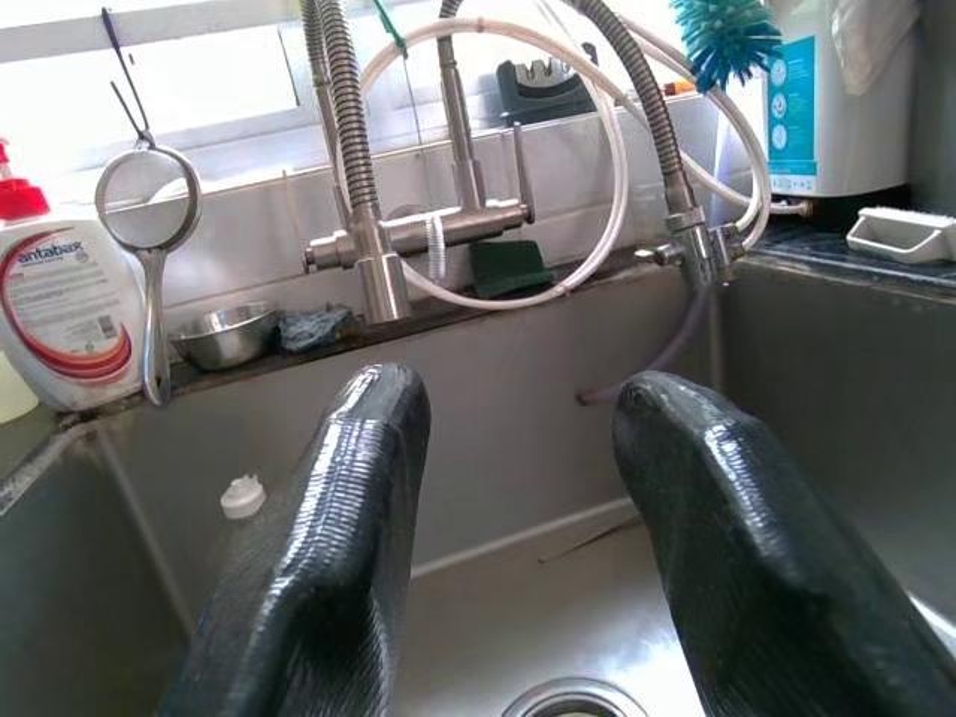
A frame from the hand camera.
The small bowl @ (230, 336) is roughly 7.5cm across.
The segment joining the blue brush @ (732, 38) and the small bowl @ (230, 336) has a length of 40.5cm.
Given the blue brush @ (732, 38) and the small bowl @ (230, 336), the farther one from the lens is the small bowl.
